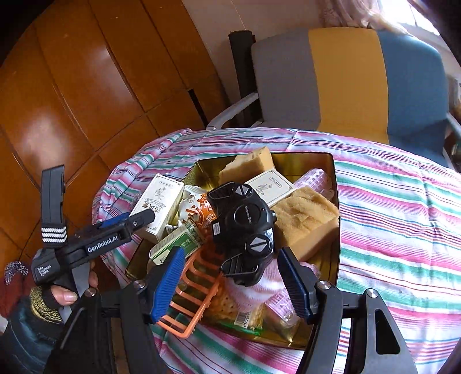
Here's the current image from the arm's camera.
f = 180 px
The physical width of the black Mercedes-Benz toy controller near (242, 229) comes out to 54 mm.
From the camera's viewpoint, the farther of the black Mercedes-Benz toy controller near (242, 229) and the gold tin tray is the gold tin tray.
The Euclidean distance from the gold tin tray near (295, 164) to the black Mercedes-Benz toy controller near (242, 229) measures 191 mm.
